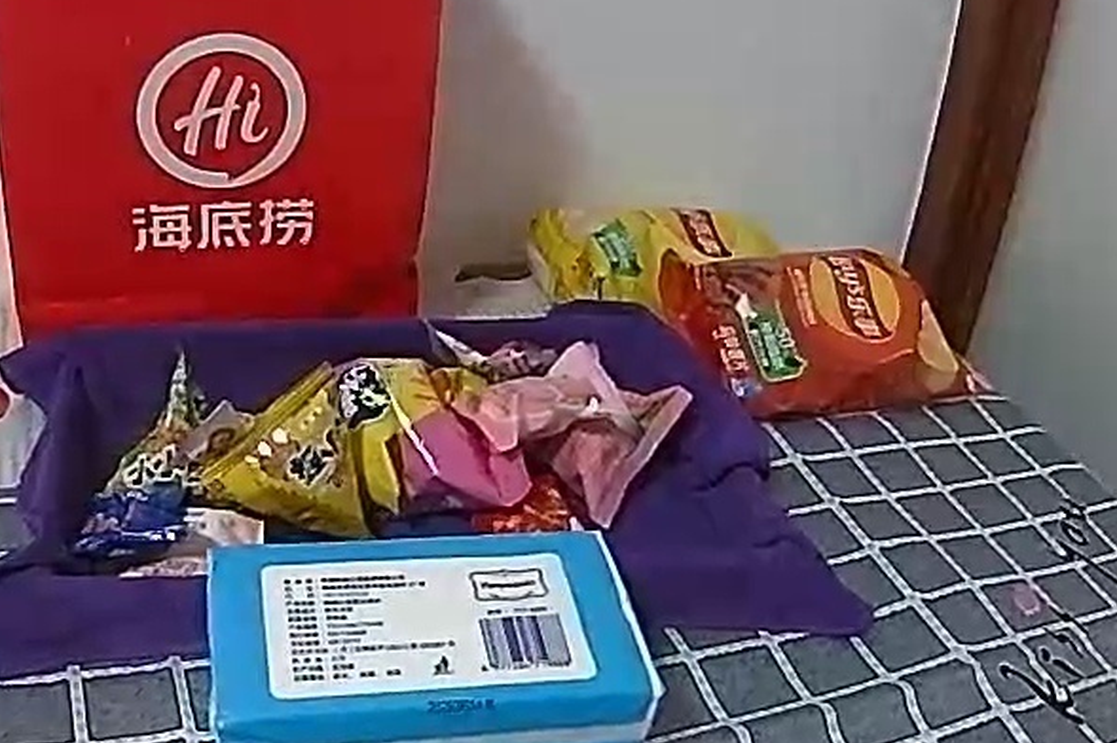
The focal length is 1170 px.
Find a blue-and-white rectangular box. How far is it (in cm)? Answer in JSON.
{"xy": [423, 668], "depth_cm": 40.1}
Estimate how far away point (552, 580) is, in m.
0.435
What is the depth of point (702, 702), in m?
0.472
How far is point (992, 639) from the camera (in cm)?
50.4
